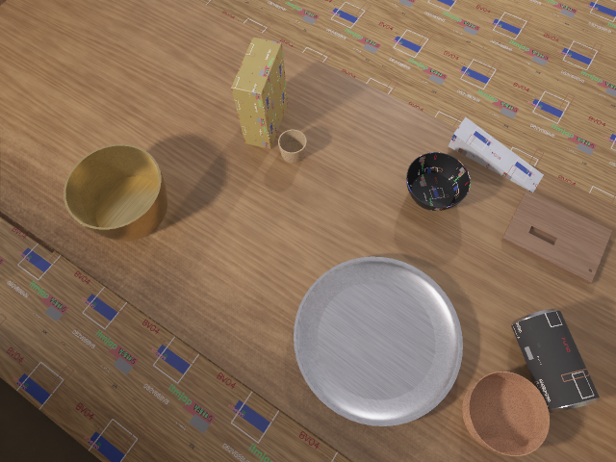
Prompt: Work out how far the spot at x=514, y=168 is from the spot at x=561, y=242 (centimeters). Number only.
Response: 13.7

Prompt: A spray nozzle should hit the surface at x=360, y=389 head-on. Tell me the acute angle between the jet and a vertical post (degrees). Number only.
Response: 0

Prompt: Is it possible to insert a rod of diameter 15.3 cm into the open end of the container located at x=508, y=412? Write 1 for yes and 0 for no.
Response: 0

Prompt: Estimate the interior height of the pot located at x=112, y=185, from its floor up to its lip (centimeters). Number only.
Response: 7.3

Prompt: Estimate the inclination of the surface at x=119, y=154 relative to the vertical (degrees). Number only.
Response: 6

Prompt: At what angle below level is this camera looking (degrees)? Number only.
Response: 67

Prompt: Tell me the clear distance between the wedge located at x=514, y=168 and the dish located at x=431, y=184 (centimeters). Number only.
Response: 4.4

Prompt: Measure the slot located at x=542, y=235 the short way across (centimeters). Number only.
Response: 1.4

